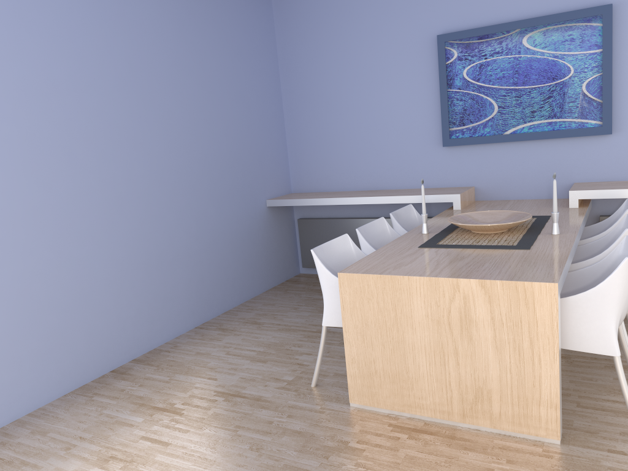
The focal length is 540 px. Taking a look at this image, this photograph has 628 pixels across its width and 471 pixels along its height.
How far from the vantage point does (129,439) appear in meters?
2.71

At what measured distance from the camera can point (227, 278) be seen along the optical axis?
182 inches

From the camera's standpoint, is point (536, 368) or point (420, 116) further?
point (420, 116)

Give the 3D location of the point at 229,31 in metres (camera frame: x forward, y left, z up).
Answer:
(4.63, 0.72, 1.74)

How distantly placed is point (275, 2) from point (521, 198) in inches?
114

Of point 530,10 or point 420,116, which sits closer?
point 530,10

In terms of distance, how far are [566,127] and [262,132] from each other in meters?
2.57

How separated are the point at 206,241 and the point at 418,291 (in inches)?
91.9

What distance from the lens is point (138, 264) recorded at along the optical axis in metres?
3.79

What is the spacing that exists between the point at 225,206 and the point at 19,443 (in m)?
2.37

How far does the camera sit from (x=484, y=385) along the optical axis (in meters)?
2.44

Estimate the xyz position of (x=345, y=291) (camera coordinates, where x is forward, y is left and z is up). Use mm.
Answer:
(2696, -157, -278)

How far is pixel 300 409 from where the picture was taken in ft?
9.33

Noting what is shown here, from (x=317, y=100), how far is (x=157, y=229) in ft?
6.83

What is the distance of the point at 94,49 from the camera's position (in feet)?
11.4

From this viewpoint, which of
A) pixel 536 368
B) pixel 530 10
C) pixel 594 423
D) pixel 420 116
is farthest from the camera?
pixel 420 116

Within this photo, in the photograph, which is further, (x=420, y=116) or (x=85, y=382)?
(x=420, y=116)

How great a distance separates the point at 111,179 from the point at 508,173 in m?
3.05

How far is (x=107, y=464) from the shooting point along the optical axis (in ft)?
8.24

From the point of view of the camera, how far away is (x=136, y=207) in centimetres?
377

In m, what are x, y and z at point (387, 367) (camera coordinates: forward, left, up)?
(2.67, -0.36, -0.64)

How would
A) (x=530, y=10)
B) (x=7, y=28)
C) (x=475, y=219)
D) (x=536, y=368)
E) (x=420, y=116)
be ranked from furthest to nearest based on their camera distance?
(x=420, y=116)
(x=530, y=10)
(x=475, y=219)
(x=7, y=28)
(x=536, y=368)

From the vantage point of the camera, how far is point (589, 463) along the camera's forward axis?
2182mm
